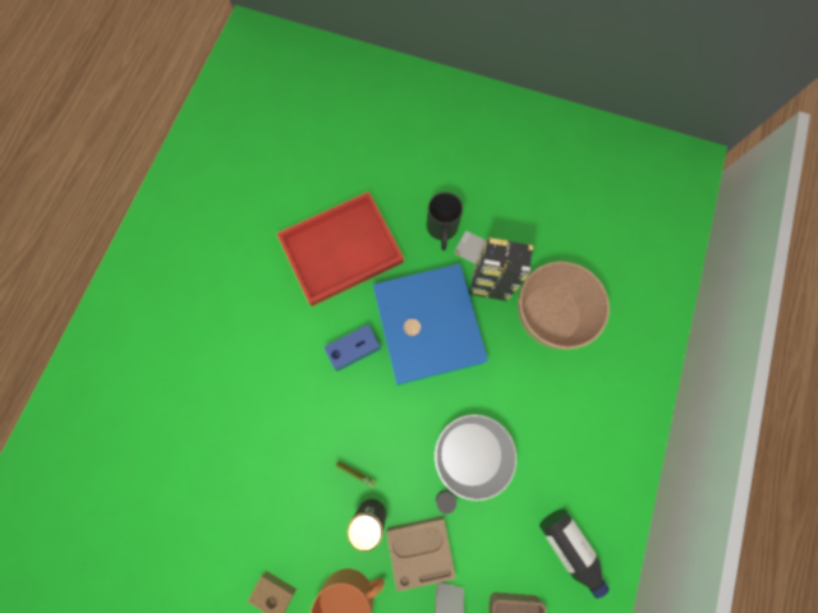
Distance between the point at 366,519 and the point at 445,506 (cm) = 16.2
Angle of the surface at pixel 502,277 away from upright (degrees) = 0
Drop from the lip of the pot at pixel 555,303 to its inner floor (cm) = 7.7
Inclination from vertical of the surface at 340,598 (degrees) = 90
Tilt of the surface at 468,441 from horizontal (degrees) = 0
